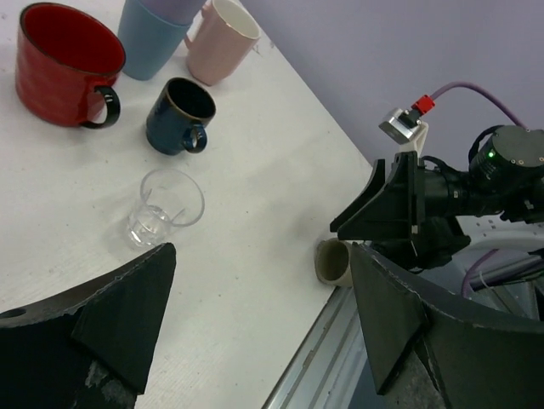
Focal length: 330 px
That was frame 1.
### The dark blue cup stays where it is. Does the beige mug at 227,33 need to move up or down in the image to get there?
down

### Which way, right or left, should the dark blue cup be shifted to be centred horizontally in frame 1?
right

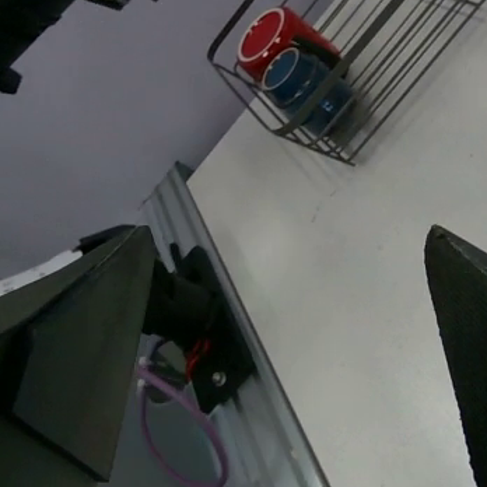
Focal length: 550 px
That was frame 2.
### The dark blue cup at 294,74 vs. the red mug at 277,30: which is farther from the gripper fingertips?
the red mug

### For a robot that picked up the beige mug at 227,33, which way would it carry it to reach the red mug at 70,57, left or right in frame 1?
left

